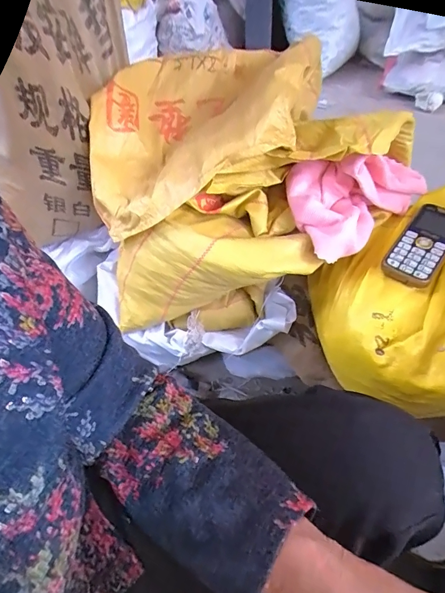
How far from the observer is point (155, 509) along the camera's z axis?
27.6 cm

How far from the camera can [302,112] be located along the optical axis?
0.68 metres

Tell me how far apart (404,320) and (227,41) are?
1.42m

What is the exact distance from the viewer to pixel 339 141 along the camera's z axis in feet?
1.45

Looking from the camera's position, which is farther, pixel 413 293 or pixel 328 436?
pixel 413 293

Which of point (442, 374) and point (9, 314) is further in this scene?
point (442, 374)

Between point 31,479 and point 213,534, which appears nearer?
point 31,479

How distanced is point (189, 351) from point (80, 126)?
34.7cm

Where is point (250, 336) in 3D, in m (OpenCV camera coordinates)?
(0.043, 0.061, 0.564)

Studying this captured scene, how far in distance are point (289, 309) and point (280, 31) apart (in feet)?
3.98

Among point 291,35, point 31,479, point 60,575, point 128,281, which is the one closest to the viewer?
point 31,479

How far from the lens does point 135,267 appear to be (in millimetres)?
518

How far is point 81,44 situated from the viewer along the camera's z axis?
1.682ft

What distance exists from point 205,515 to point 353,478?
114mm

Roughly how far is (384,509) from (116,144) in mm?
507

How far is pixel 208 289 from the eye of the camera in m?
0.51

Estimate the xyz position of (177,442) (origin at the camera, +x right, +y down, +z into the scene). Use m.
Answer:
(-0.034, 0.110, 0.277)

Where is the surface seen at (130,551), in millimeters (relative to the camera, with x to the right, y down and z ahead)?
(-75, 208, 300)

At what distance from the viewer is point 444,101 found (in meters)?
1.88

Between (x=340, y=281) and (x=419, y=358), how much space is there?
13.0 cm

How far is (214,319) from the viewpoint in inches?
22.88

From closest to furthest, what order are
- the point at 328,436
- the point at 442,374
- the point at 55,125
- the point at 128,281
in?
the point at 328,436
the point at 442,374
the point at 55,125
the point at 128,281

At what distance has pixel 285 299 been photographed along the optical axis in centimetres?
54.5
